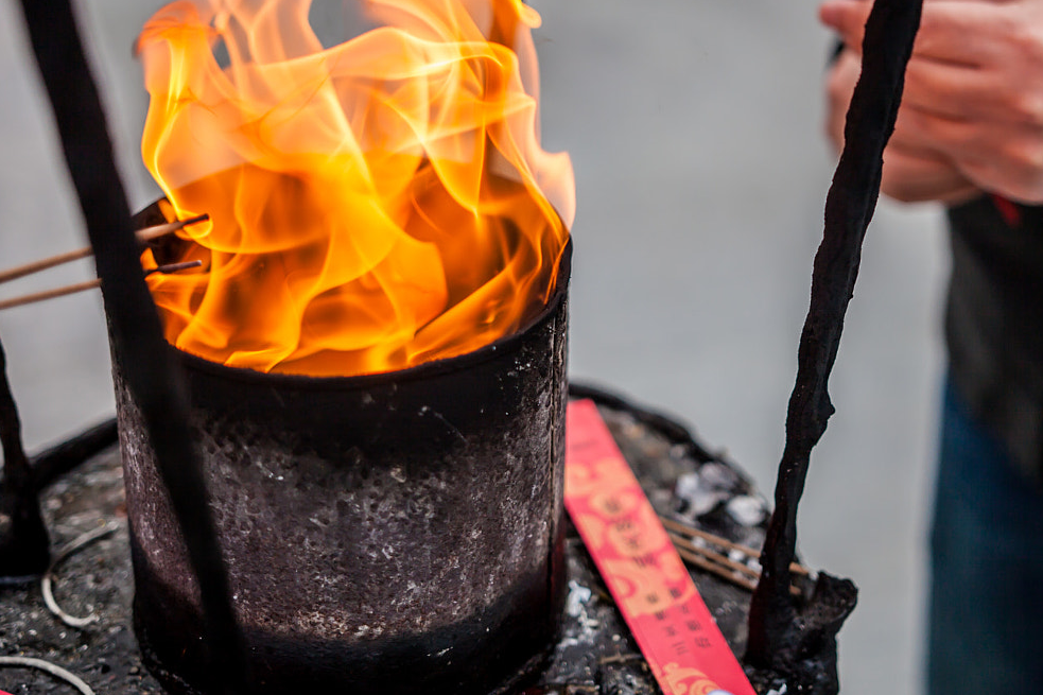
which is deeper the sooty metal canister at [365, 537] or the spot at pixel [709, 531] The spot at pixel [709, 531].
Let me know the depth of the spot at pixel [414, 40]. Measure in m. Maybe 0.630 m.
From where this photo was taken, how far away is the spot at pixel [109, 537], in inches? 27.1 in.
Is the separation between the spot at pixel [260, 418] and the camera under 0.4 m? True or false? false
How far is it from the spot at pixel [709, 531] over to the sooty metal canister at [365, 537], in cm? Roughly 21.0 cm.
